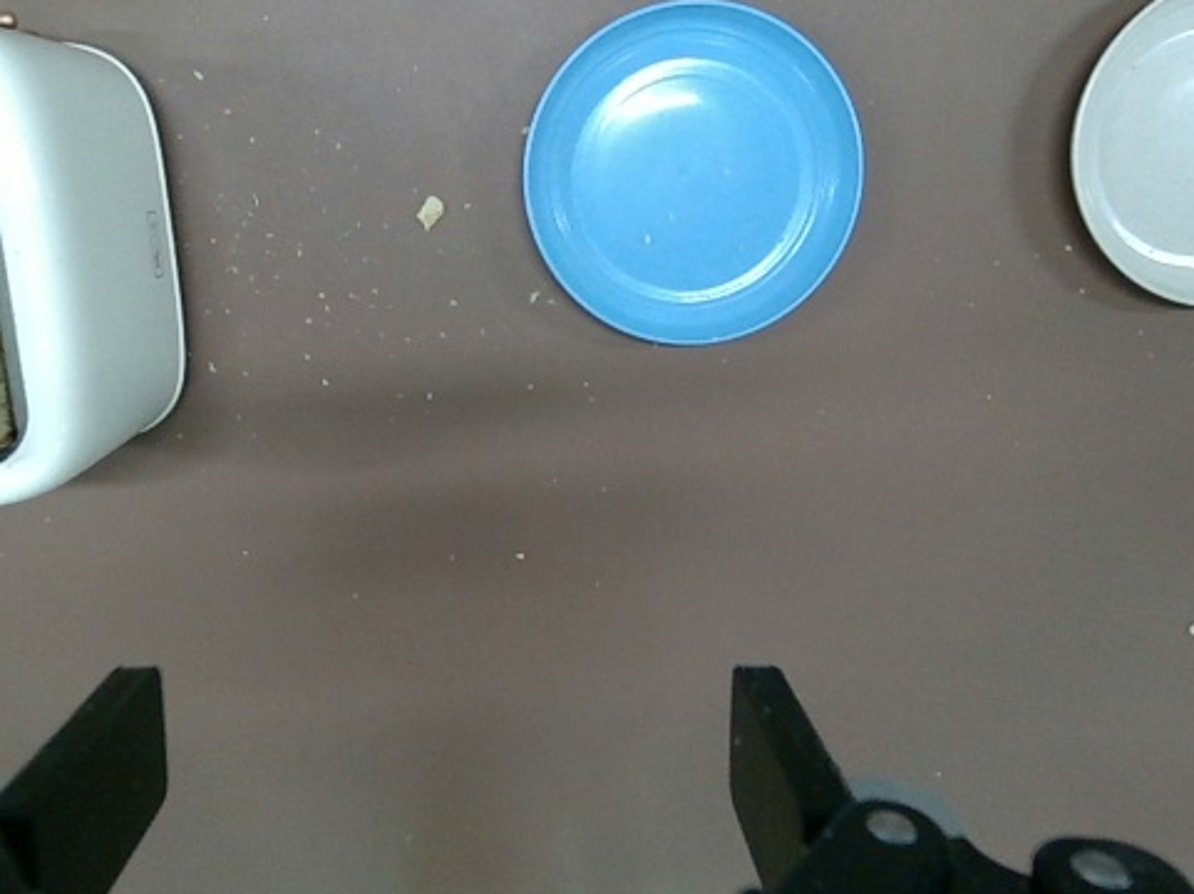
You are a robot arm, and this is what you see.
The blue plate: how wide in mm? No need to be exact. Digits only.
198
